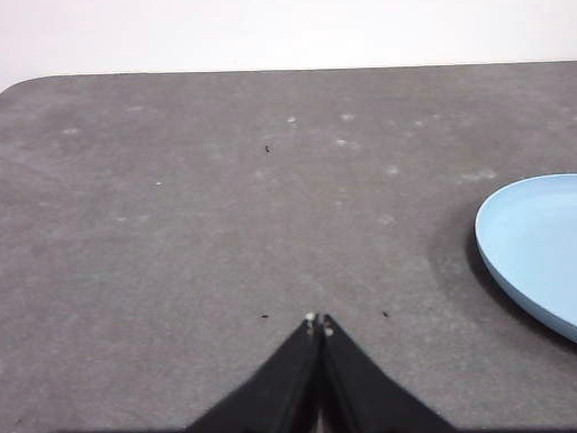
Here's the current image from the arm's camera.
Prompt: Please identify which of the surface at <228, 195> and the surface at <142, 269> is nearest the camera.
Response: surface at <142, 269>

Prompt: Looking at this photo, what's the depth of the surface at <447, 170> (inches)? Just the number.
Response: 19

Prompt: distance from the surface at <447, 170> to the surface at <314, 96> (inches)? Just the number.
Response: 10

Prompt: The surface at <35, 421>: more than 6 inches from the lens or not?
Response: yes

